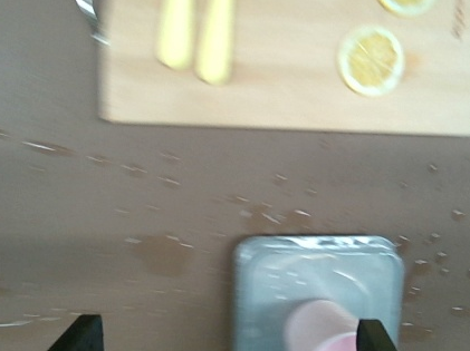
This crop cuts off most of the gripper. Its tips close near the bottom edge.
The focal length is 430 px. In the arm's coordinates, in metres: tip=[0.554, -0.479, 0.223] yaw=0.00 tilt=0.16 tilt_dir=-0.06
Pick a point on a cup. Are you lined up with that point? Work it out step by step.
Cup: at (319, 329)
Going straight down, the gripper lands at: (205, 224)
Error right in the image ~ 0.079 m
Error up in the image ~ -0.067 m
Image right, in the arm's axes = (cos(yaw), sin(yaw)) = (cos(0.00), sin(0.00)) = (1.000, 0.000)
Image up, in the arm's axes = (-sin(yaw), cos(yaw)) = (0.000, 1.000)
Move = error right * image right + error up * image up = 0.079 * (1.000, 0.000) + (-0.067) * (0.000, 1.000) = (0.079, -0.067) m
New position = tip + move = (0.554, -0.479) + (0.079, -0.067) = (0.633, -0.546) m
Length of the move = sqrt(0.079**2 + (-0.067)**2) = 0.104 m
Lined up (within 0.02 m)? 0.104 >= 0.02, so no
